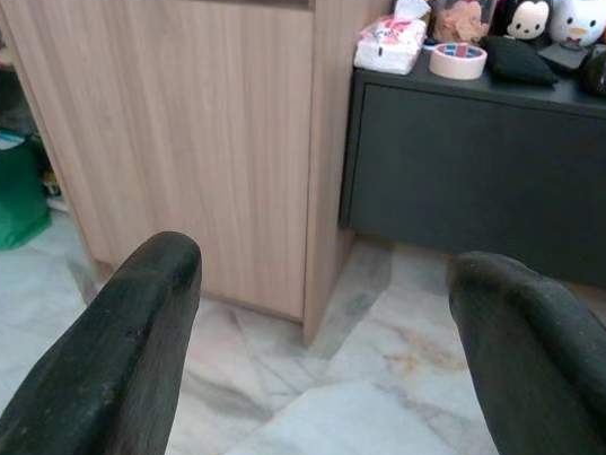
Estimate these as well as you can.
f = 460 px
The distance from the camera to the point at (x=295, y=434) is 862 millimetres.
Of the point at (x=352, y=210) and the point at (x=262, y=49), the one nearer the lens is the point at (x=262, y=49).
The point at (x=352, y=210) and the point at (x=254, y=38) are 433 millimetres apart.
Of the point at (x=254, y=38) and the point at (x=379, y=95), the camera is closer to the point at (x=254, y=38).
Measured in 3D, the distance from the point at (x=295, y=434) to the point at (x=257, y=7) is 736 millimetres.
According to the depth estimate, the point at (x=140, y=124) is 802 millimetres from the camera.
